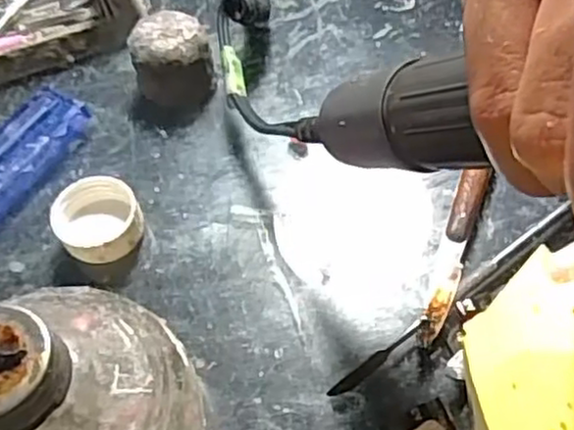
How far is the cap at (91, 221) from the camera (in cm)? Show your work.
Edges: (48, 220), (144, 220)
True span ≈ 3.5 cm
Apparent span = 144 − 48 = 96 px
Focal length ≈ 710 px
Depth = focal length × true span / apparent span = 710 × 3.5 / 96 = 25.9 cm
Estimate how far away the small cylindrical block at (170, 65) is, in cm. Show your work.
Edges: (170, 9), (170, 109)
True span ≈ 4.1 cm
Apparent span = 109 − 9 = 100 px
Depth = focal length × true span / apparent span = 710 × 4.1 / 100 = 29.1 cm
